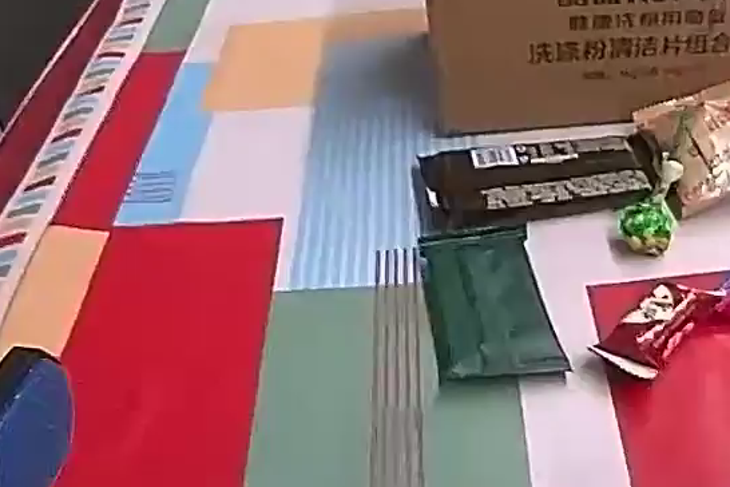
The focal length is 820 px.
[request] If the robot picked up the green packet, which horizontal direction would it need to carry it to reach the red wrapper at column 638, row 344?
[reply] right
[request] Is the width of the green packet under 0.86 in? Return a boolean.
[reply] false
